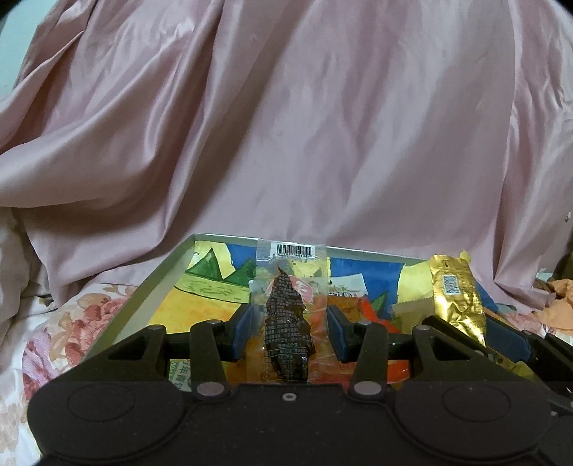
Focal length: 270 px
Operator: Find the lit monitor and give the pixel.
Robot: I can't spot any lit monitor.
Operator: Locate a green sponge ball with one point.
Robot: I can't tell, because I don't see any green sponge ball.
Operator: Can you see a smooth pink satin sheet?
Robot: Yes.
